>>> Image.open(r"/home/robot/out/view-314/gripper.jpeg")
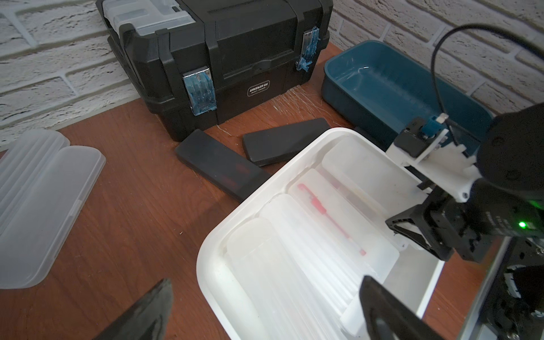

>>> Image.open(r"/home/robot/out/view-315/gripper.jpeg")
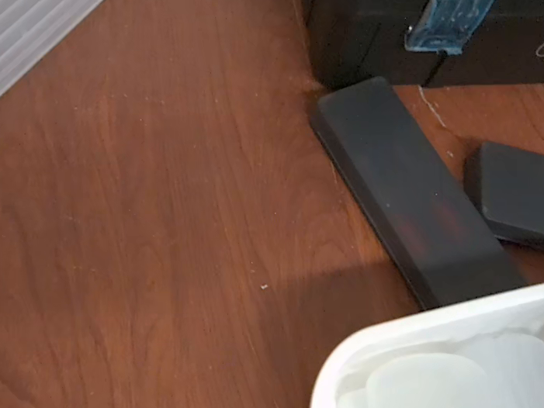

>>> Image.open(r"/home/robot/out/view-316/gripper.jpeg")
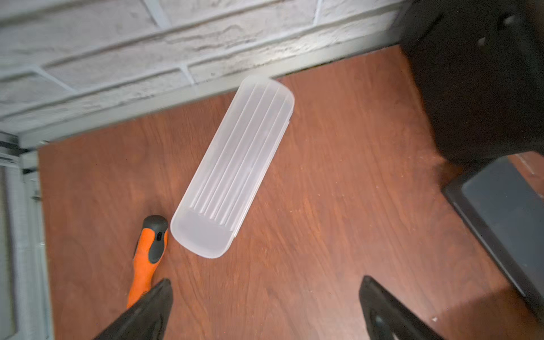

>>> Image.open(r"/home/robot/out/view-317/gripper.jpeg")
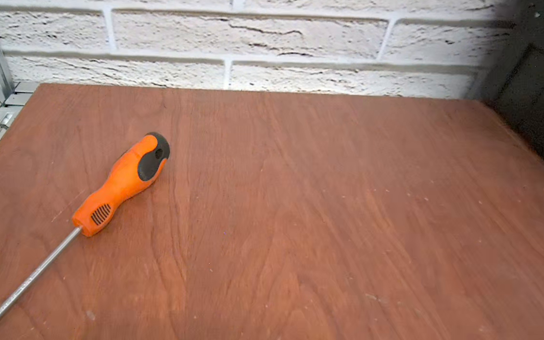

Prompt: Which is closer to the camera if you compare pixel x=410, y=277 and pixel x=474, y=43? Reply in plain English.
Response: The closer one is pixel x=410, y=277.

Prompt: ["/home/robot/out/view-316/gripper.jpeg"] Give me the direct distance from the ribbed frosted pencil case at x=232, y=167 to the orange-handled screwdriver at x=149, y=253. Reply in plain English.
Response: The distance is about 133 mm.

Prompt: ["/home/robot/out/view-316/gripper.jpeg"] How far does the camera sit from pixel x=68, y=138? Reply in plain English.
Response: Maybe 275 mm.

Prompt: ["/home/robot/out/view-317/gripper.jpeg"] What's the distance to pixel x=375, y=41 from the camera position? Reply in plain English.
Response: Close to 447 mm.

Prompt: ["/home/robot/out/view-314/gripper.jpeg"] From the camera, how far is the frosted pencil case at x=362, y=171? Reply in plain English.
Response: About 353 mm.

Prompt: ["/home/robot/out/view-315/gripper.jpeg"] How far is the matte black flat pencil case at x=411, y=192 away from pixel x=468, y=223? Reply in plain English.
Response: About 45 mm, straight-line.

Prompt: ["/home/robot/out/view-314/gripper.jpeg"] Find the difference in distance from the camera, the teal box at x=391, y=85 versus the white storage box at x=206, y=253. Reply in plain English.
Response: 298 mm, approximately.

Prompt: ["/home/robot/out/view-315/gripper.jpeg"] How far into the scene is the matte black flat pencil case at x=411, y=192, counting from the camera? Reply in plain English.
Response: 400 mm from the camera.

